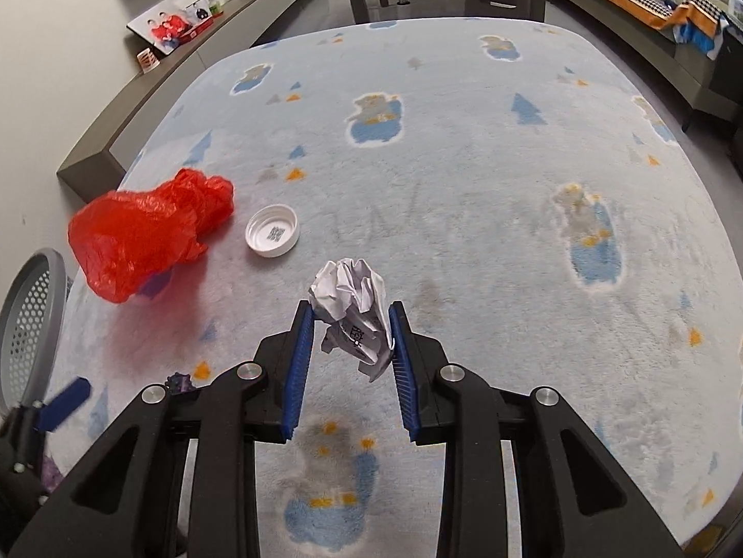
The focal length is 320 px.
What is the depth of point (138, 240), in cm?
15.2
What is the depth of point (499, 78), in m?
0.28
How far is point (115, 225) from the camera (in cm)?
14.7
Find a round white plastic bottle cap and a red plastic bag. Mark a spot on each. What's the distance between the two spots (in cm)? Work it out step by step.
Round white plastic bottle cap: pixel (272, 231), depth ≈ 23.0 cm
Red plastic bag: pixel (126, 236), depth ≈ 15.0 cm
Difference in the image plane ≈ 7.2 cm
Depth difference = 23.0 - 15.0 = 8.0 cm
Straight-line distance = √(difference in the image plane² + depth difference²) = √(7.2² + 8.0²) = 10.8 cm
